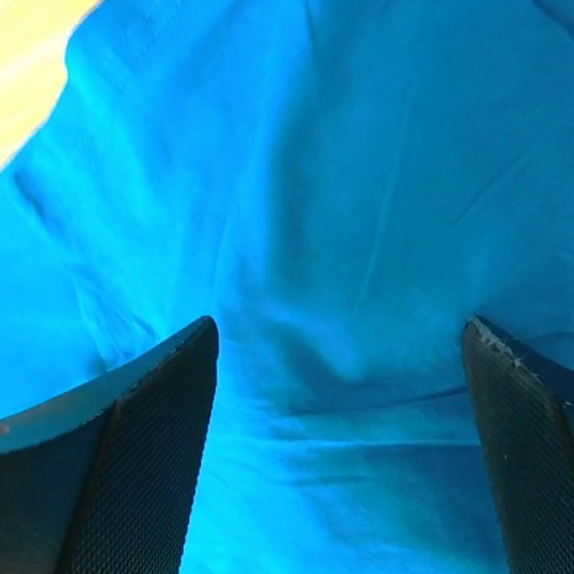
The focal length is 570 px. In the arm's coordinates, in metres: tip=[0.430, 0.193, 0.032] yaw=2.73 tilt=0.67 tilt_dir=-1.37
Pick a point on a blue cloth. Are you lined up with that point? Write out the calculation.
Blue cloth: pixel (341, 133)
Going straight down, the gripper lands at: (351, 329)
Gap right in the picture ≈ -0.003 m
Gap up in the picture ≈ 0.052 m
Picture right, in the arm's axes = (cos(yaw), sin(yaw)) = (cos(2.73), sin(2.73)) = (-0.916, 0.400)
Picture up, in the arm's axes = (-sin(yaw), cos(yaw)) = (-0.400, -0.916)
Move = gap right × picture right + gap up × picture up = -0.003 × (-0.916, 0.400) + 0.052 × (-0.400, -0.916) = (-0.018, -0.049) m
Goal = tip + move = (0.430, 0.193) + (-0.018, -0.049) = (0.412, 0.144) m
Distance to move = √((-0.018)² + (-0.049)²) = 0.052 m
Lined up (within 0.02 m)? 0.052 ≥ 0.02, so no
